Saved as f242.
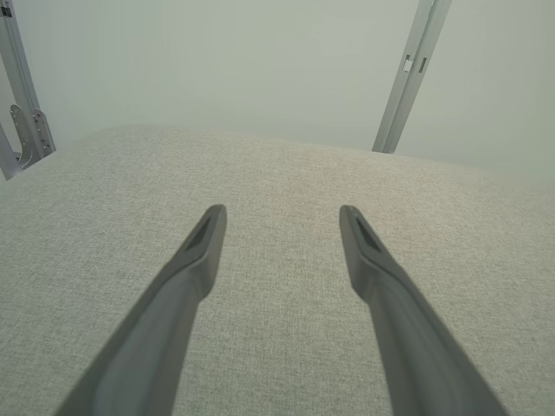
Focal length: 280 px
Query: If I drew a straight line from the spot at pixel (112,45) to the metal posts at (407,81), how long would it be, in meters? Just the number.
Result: 0.704
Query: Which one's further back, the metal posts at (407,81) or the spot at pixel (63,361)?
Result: metal posts at (407,81)
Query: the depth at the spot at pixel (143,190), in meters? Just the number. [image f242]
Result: 0.295
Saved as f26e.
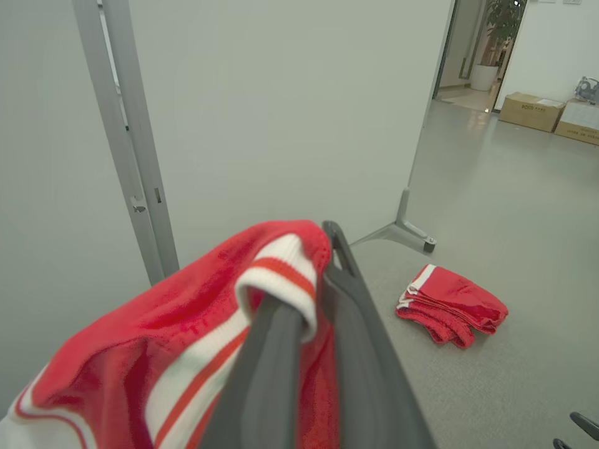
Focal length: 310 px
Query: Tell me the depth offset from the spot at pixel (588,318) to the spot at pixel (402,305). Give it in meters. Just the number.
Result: -0.563
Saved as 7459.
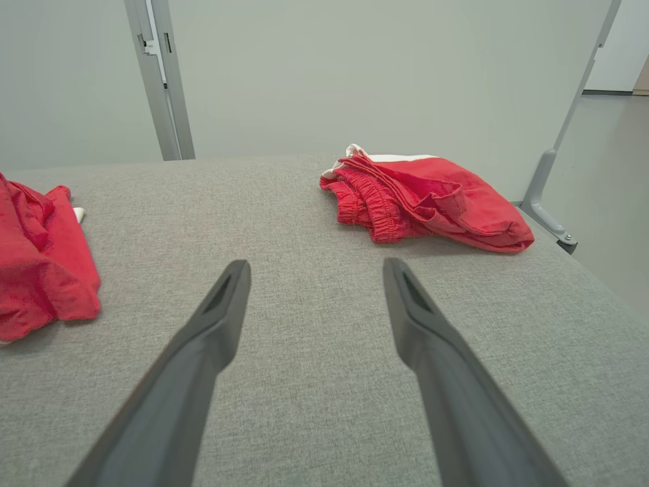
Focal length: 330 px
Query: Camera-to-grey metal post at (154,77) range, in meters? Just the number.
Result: 0.617
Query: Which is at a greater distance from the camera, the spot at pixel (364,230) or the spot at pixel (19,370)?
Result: spot at pixel (364,230)
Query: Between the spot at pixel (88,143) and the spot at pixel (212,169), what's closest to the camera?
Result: spot at pixel (212,169)
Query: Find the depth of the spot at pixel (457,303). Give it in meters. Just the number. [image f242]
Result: 0.227
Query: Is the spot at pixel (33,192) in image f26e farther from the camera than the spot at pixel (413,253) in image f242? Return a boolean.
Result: true
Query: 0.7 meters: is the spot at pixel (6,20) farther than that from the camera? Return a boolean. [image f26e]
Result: false
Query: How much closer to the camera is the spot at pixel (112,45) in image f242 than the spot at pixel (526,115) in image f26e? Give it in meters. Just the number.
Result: 2.472
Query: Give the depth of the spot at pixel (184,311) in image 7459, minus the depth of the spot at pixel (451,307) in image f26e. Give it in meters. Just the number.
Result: -0.251
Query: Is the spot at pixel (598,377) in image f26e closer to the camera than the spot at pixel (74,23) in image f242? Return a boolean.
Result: true
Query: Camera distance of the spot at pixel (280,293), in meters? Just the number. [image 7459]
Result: 0.250
